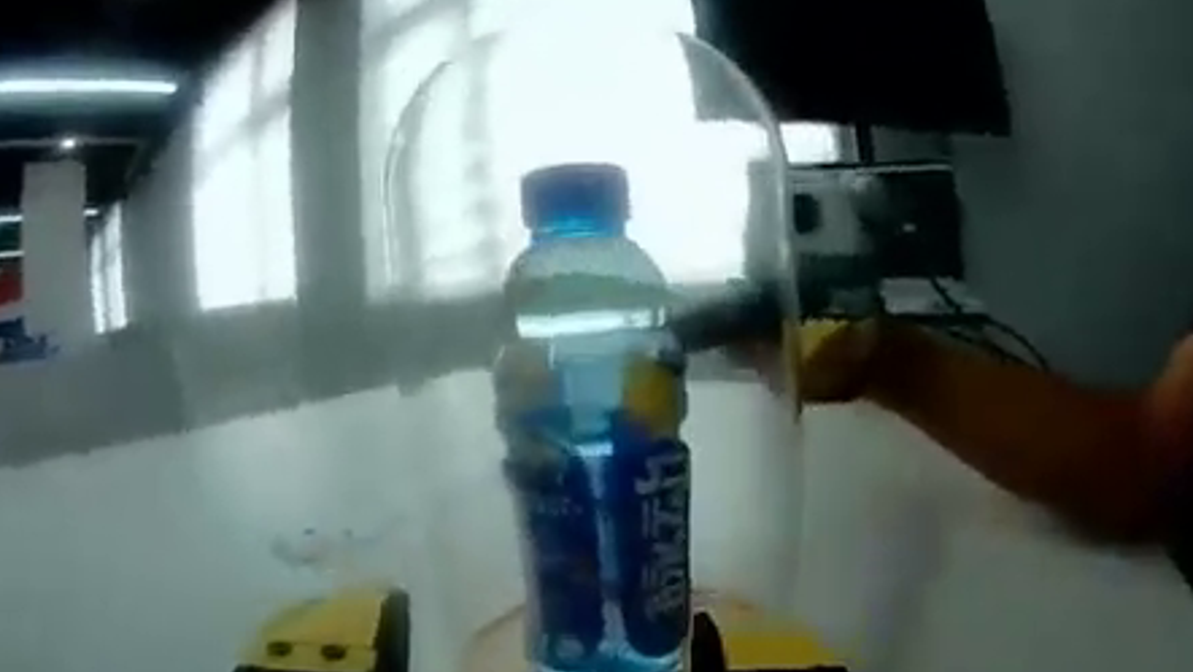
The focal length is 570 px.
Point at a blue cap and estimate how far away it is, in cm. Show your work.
Pixel: (581, 190)
Edge pixels: (522, 195), (627, 195)
Size in the image = 627 - 522 = 105 px
Real size ≈ 3.7 cm
Depth = focal length * real size / size in the image = 570 * 3.7 / 105 = 20.1 cm
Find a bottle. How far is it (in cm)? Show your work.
Pixel: (592, 365)
Edge pixels: (506, 441), (678, 432)
Size in the image = sqrt((678 - 506)^2 + (441 - 432)^2) = 172 px
Real size ≈ 6.0 cm
Depth = focal length * real size / size in the image = 570 * 6.0 / 172 = 19.9 cm
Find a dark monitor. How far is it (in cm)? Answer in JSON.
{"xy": [851, 33], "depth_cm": 81.9}
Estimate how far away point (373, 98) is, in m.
2.236
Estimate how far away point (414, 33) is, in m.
2.040
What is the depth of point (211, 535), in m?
0.429
